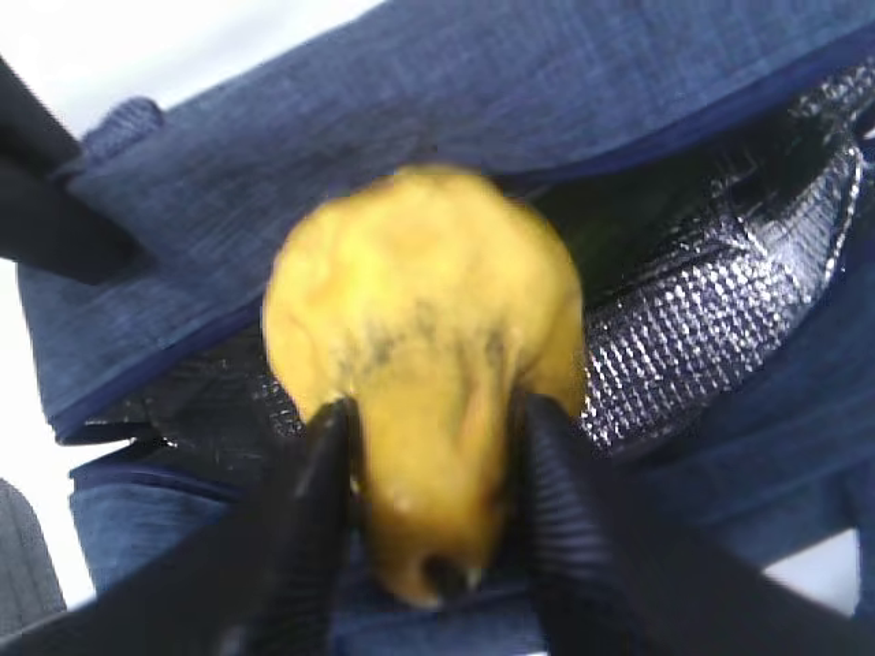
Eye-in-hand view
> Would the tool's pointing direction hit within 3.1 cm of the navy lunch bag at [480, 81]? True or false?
false
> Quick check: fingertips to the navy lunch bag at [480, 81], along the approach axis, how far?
2.1 cm
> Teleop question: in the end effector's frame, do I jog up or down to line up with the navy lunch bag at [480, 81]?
up
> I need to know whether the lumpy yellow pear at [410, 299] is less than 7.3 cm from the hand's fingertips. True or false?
true
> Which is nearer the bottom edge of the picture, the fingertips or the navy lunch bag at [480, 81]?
the fingertips
